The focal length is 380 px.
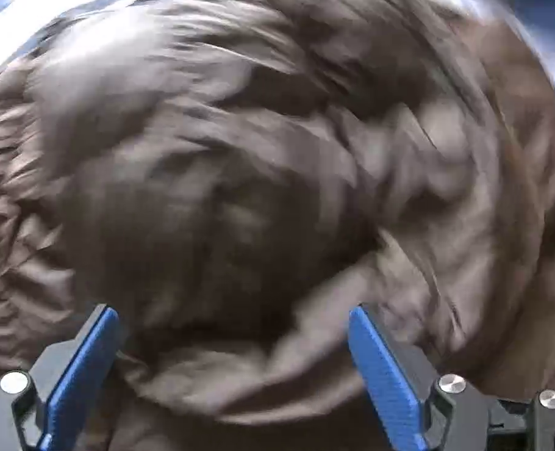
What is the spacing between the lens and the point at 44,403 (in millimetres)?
61

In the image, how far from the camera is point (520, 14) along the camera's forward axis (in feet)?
1.33

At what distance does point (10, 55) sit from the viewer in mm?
326

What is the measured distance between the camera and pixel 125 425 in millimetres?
184

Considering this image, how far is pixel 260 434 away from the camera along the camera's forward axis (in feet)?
0.62

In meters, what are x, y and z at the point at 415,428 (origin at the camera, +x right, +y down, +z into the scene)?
(0.030, 0.042, 0.066)

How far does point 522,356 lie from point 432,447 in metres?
0.21

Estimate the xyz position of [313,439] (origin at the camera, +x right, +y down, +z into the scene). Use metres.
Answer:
(0.024, 0.122, 0.189)

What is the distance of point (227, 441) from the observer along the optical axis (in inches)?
7.33

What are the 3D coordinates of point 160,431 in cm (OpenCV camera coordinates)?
(-6.4, 11.9, 18.5)

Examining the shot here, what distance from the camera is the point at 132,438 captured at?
181mm

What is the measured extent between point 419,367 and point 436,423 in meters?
0.02

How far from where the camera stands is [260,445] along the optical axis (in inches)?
7.33

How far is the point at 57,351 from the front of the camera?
0.255 ft
